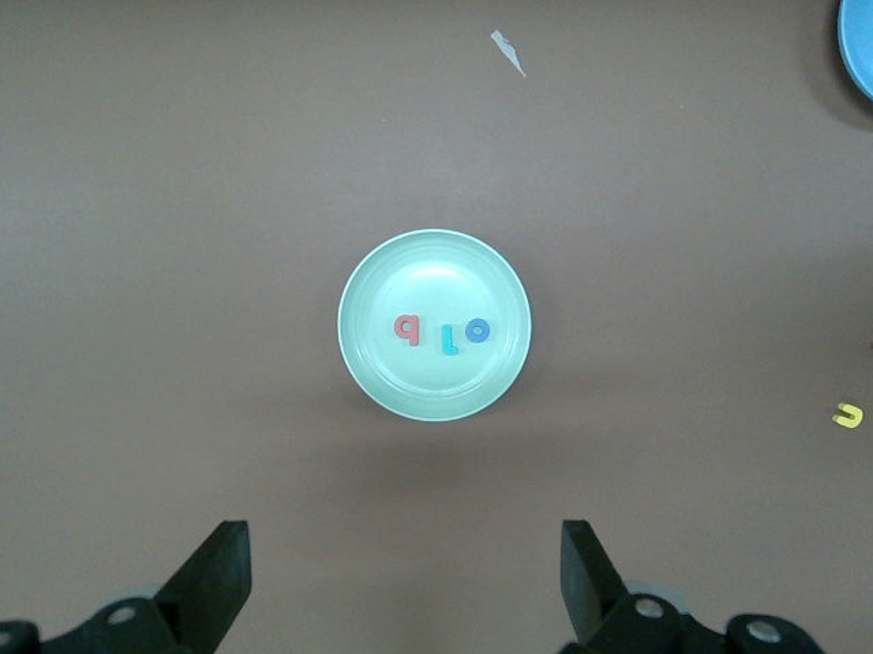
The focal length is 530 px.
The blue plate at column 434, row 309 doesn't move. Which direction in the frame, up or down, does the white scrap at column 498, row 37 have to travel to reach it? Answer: Down.
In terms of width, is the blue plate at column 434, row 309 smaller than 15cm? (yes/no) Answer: No.
